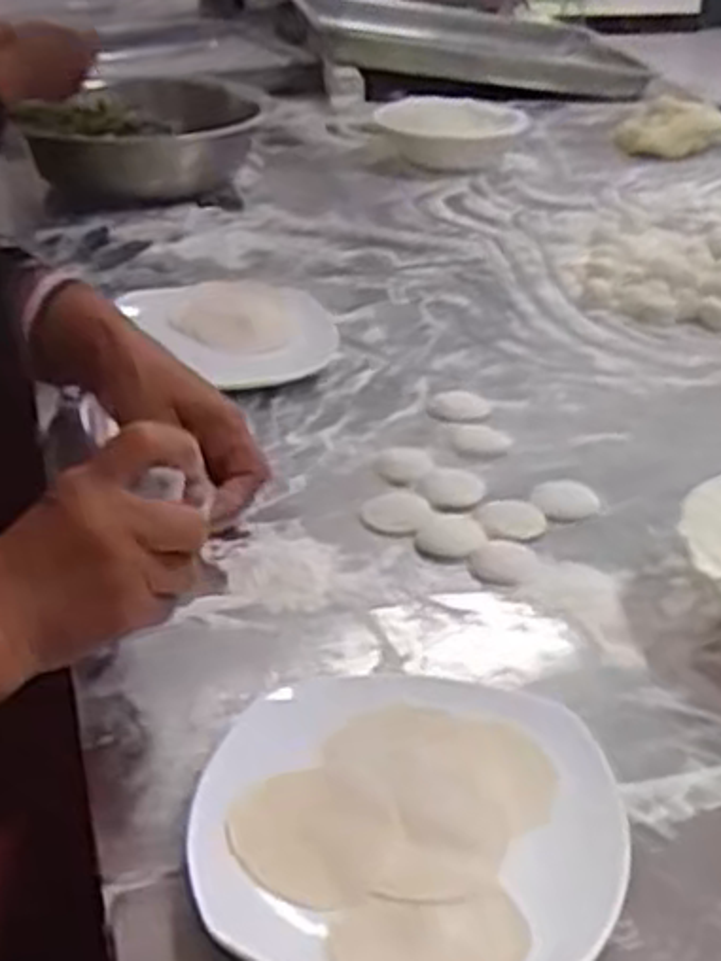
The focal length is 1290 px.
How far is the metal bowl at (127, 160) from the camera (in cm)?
137.2
